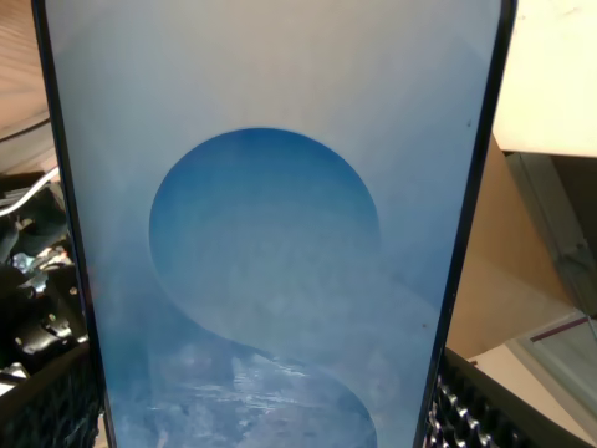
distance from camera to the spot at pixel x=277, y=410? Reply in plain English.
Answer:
Approximately 9.1 cm.
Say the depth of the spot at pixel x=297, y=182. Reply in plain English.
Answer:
The camera is 7.3 cm from the spot at pixel x=297, y=182.
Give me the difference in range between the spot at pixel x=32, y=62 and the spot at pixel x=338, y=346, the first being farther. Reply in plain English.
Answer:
About 19.7 cm.
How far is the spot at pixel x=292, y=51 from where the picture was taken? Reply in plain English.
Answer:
6.6 cm.
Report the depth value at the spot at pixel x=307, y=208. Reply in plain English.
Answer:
That's 7.5 cm.
